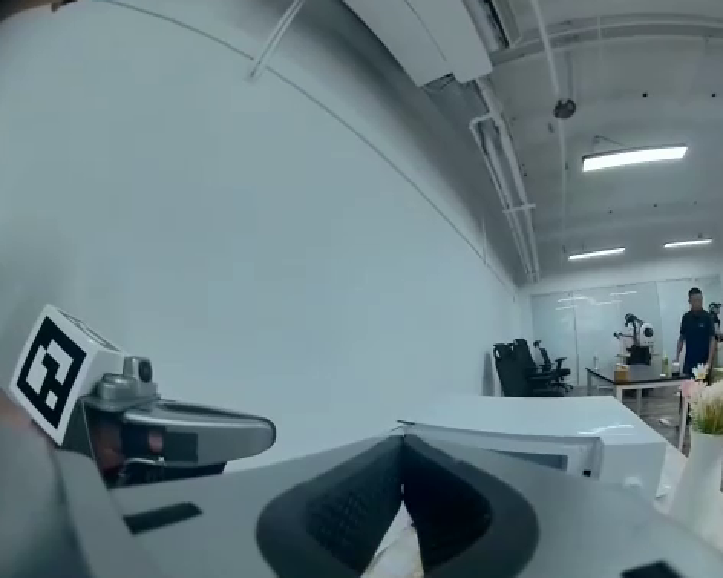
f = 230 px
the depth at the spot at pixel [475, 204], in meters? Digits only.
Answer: 2.60
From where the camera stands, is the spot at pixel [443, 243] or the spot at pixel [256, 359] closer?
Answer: spot at pixel [256, 359]
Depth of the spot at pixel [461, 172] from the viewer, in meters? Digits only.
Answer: 2.41
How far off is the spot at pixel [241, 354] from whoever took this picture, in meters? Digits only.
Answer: 0.54
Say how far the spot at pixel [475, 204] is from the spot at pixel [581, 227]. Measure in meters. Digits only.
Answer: 3.23
